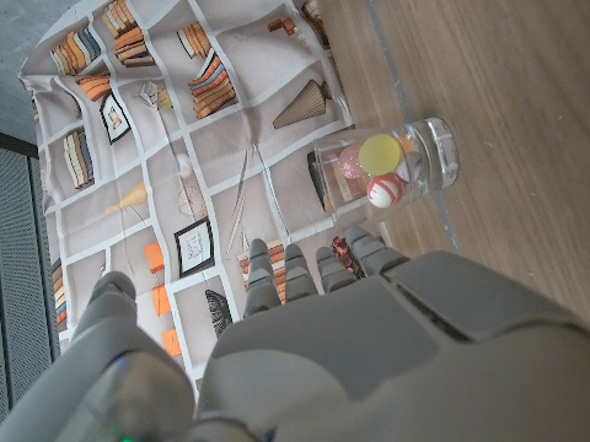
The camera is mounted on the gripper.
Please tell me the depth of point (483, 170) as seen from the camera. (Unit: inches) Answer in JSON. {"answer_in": 8.7}
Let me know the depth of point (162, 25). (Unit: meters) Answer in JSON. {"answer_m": 0.721}
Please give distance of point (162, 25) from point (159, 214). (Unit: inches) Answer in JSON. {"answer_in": 19.4}
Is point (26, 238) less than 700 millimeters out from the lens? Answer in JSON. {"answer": false}
